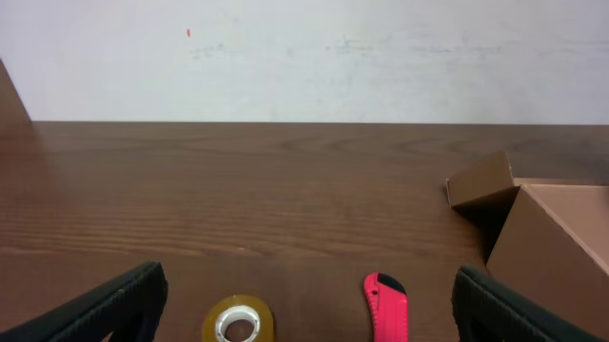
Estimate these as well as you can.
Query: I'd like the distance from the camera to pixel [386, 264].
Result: 31.1 cm
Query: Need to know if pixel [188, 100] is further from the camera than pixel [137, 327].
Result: Yes
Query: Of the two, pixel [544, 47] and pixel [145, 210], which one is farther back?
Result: Pixel [544, 47]
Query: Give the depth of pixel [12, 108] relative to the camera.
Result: 57.2 cm
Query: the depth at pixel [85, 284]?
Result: 28.7 cm
